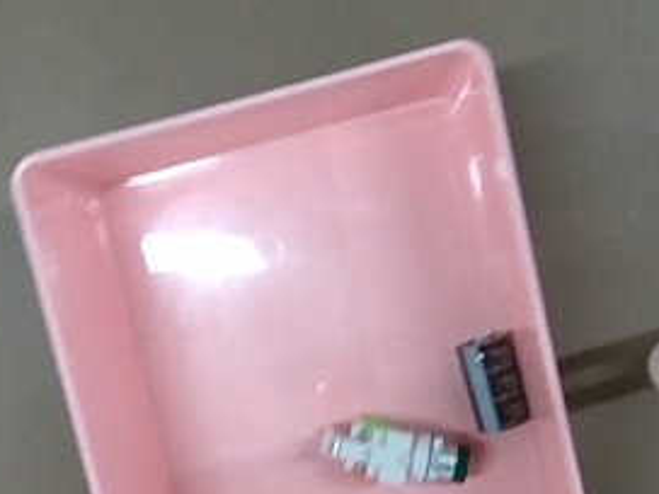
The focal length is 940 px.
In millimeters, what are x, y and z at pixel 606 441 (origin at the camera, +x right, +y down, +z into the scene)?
(162, 115, 550)

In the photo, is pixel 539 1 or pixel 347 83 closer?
pixel 347 83

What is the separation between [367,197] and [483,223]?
69 mm

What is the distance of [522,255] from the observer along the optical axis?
457mm

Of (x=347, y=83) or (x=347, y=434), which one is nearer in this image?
(x=347, y=83)

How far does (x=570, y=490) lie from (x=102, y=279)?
0.28 metres

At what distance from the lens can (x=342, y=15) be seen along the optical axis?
557mm

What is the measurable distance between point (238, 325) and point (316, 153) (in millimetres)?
111

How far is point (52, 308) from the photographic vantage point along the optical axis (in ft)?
1.55

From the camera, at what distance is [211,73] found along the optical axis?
22.07 inches

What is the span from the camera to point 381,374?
0.56 meters

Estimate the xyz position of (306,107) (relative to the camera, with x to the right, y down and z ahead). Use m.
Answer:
(-0.013, -0.071, 0.493)

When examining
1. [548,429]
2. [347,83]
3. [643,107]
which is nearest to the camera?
[347,83]

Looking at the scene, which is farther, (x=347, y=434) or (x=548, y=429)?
(x=347, y=434)

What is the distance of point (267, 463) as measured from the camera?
56.0 cm

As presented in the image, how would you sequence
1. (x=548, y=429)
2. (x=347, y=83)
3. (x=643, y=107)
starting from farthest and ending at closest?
(x=643, y=107), (x=548, y=429), (x=347, y=83)

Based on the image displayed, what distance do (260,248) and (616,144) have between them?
212 mm

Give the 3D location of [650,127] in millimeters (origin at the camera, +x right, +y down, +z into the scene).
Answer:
(181, -66, 549)

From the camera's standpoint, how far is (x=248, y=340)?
56.0cm

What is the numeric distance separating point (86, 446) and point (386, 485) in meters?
0.18

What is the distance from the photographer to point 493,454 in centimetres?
55.2

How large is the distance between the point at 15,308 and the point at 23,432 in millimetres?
77

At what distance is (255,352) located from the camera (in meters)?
0.56
